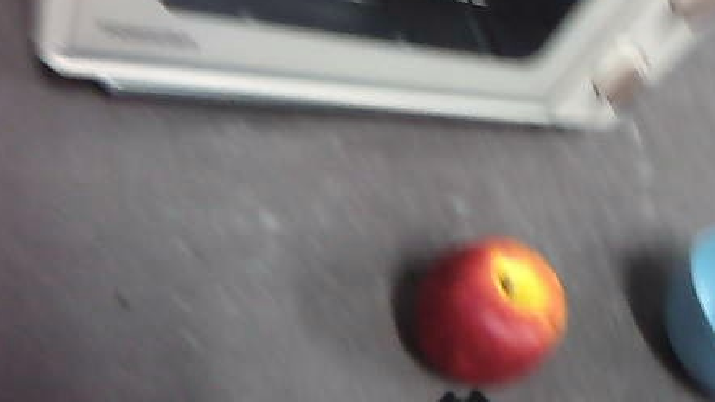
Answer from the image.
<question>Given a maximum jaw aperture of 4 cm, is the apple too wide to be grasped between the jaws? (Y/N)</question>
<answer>Y</answer>
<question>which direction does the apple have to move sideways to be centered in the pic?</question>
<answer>left</answer>
